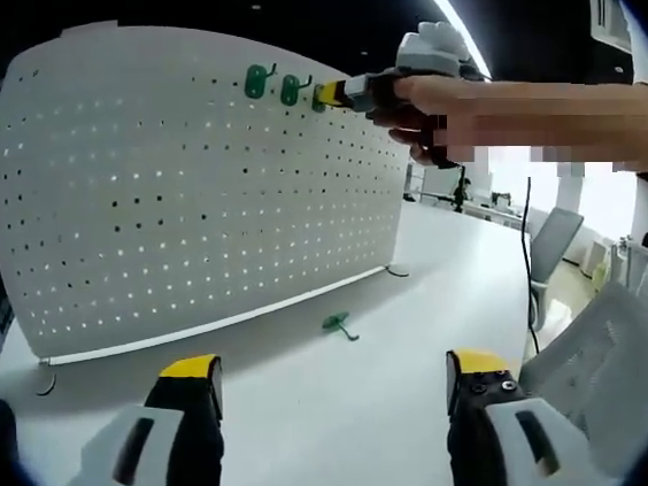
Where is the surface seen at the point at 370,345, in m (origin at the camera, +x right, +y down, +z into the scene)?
(0.062, 0.138, 0.304)

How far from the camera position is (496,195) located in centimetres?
315.0

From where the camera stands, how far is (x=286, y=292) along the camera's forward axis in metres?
0.373

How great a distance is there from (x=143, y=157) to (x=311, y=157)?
0.223 meters

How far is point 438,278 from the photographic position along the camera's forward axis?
52.4 centimetres

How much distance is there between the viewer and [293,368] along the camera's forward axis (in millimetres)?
253

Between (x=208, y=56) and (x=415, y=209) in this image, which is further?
(x=415, y=209)

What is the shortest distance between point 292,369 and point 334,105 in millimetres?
329

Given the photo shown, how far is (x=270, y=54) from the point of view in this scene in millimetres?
230

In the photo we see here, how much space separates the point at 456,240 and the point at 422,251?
29.8cm

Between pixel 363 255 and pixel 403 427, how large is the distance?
34.8 cm

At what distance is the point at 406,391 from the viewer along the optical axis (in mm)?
224

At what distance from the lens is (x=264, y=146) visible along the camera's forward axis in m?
0.275

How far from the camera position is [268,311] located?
0.356 metres

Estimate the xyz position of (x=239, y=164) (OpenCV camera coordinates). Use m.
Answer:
(-0.099, -0.091, 0.262)

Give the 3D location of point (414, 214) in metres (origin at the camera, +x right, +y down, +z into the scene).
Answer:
(0.534, -0.171, 1.370)

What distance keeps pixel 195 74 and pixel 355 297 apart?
41.3 cm

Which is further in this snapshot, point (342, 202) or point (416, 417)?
point (342, 202)

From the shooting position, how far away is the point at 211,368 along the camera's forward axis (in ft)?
0.290

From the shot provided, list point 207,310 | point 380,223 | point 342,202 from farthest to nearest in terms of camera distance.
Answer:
1. point 380,223
2. point 342,202
3. point 207,310

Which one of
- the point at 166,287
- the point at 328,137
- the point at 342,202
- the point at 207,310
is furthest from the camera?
the point at 342,202

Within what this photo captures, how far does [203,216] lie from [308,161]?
0.160 m

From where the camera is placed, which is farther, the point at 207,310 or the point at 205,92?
the point at 207,310
